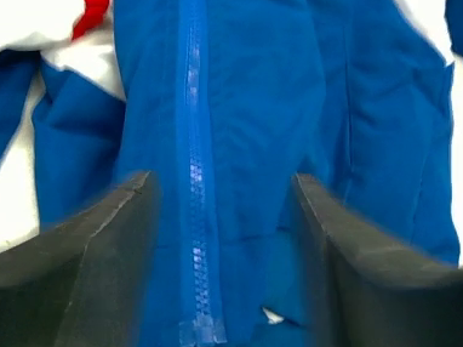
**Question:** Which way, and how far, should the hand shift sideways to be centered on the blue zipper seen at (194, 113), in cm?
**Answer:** Left by 1.8 centimeters

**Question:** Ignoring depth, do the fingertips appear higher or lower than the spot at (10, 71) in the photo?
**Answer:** Lower

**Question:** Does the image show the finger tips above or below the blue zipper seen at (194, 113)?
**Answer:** Below

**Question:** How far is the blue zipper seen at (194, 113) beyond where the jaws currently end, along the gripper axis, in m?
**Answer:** About 0.079 meters

